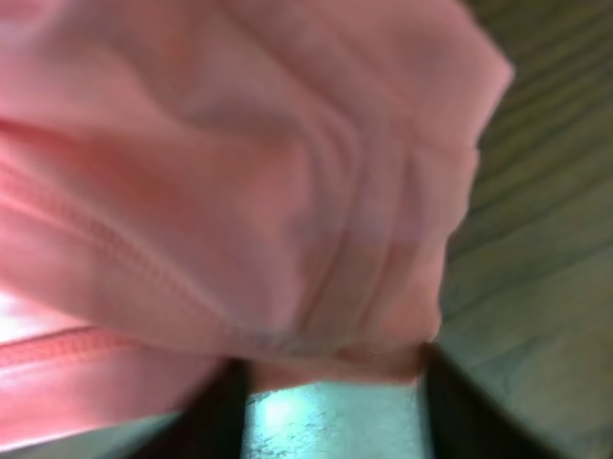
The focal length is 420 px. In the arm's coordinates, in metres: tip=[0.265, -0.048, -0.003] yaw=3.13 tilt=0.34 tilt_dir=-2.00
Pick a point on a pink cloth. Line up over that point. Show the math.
Pink cloth: pixel (201, 157)
Going straight down, the gripper lands at: (327, 360)
Gap right in the picture ≈ -0.029 m
Gap up in the picture ≈ 0.050 m
Picture right, in the arm's axes = (cos(yaw), sin(yaw)) = (cos(3.13), sin(3.13)) = (-1.000, 0.012)
Picture up, in the arm's axes = (-sin(yaw), cos(yaw)) = (-0.012, -1.000)
Move = gap right · picture right + gap up · picture up = -0.029 · (-1.000, 0.012) + 0.050 · (-0.012, -1.000) = (0.028, -0.050) m
New position = tip + move = (0.265, -0.048) + (0.028, -0.050) = (0.293, -0.098) m
Length of the move = √(0.028² + (-0.050)²) = 0.057 m
Lined up already (within 0.02 m)? 0.057 ≥ 0.02, so no
